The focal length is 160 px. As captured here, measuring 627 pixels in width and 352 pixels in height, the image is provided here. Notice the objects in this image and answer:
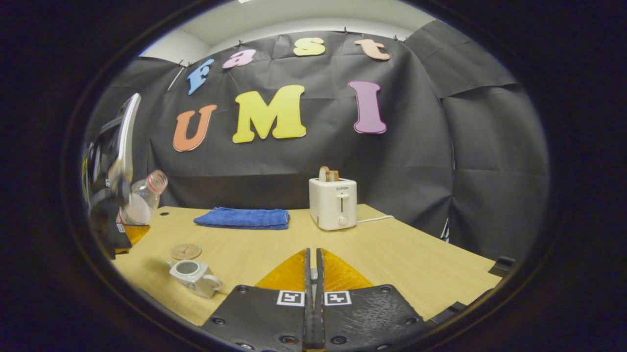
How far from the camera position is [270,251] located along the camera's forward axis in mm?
365

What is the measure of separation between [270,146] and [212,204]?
1.507 ft

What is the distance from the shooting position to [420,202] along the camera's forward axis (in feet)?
2.144

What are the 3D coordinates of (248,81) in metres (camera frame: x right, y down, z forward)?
(-0.336, -0.671, 0.636)

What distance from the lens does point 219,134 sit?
0.680 meters

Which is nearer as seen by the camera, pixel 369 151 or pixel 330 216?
pixel 330 216

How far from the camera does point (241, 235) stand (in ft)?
1.475

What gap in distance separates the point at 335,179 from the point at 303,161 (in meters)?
0.206

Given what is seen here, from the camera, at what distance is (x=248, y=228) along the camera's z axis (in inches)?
19.71

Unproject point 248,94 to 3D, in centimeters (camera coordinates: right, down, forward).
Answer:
(-31.9, -56.7, 64.7)

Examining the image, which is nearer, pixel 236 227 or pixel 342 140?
pixel 236 227

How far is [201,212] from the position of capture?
2.166 feet

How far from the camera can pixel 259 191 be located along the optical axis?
717 mm

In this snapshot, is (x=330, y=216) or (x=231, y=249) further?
(x=330, y=216)

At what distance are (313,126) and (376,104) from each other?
12.57 inches

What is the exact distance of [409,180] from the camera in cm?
66.0

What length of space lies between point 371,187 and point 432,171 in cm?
33.2
